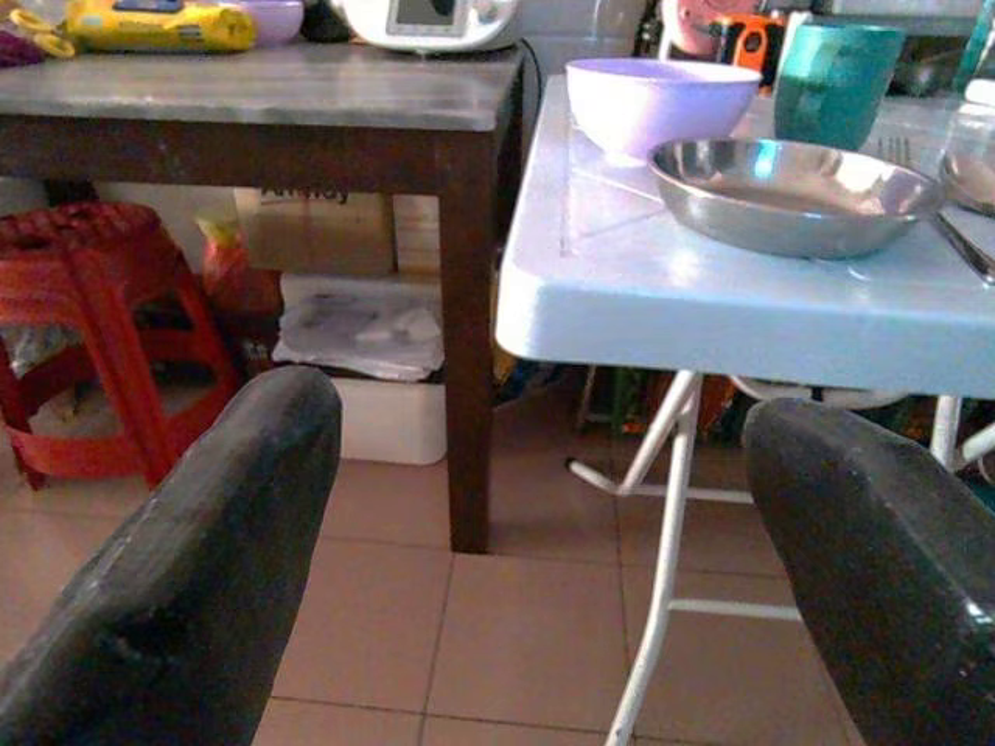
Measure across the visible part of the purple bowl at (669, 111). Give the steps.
Physical span ≈ 12.3 cm
Edges: (572, 111), (743, 111)
Span in the image = 743 − 572 = 171 px
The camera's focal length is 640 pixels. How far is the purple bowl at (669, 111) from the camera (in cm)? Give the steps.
Distance = focal length × physical span ÷ span in the image = 640 × 12.3 ÷ 171 = 46.0 cm
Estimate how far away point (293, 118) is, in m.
0.674
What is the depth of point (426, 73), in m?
0.868
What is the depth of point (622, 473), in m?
1.260
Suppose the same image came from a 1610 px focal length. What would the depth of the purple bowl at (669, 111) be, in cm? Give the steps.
Distance = focal length × physical span ÷ span in the image = 1610 × 12.3 ÷ 171 = 115.8 cm
